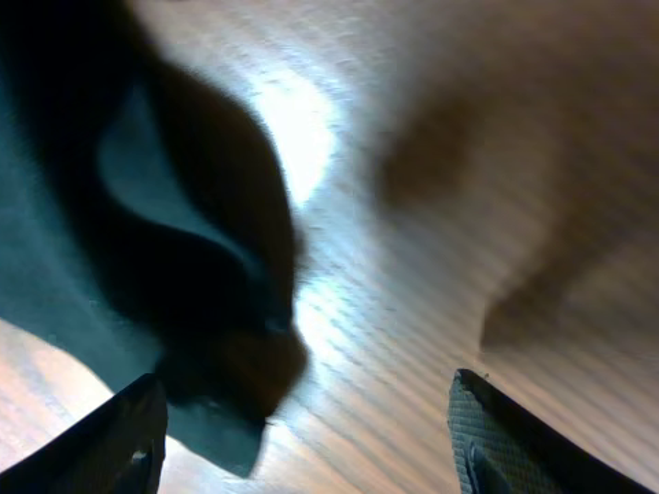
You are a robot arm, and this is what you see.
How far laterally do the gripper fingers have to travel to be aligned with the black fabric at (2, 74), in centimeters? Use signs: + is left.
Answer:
6.4
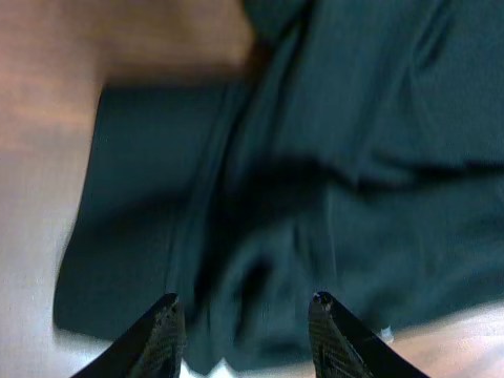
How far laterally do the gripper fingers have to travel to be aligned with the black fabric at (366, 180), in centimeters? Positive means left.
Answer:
-8.6
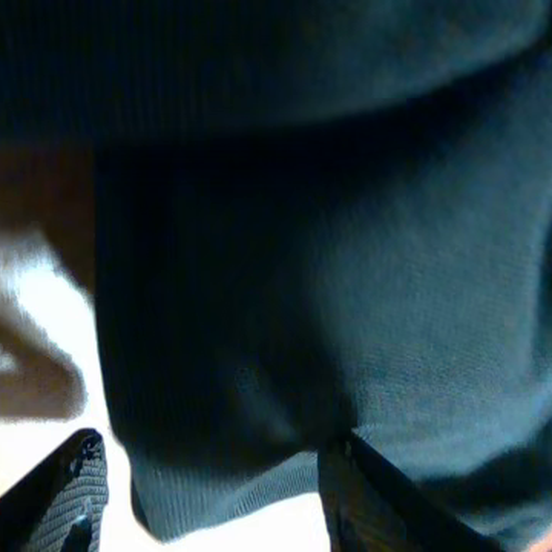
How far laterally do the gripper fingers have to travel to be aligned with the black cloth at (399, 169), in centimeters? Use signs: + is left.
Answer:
-3.4
